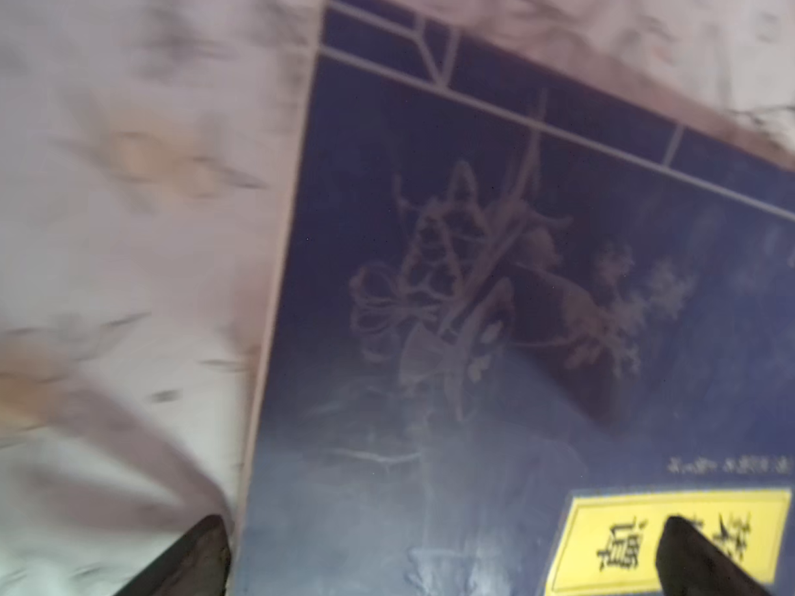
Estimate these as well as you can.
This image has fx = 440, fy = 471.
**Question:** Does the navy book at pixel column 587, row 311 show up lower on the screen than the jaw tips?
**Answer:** no

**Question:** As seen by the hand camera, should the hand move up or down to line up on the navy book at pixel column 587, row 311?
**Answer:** up

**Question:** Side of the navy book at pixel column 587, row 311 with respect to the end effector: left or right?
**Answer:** right

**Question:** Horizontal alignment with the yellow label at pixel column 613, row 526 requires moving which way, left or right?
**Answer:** right

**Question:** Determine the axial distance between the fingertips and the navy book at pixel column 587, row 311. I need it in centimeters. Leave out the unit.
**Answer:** 2.7

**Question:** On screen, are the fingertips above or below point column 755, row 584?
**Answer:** above

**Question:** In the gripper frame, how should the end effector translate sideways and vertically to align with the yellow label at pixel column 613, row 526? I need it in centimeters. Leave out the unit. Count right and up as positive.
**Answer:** (4.8, -2.7)

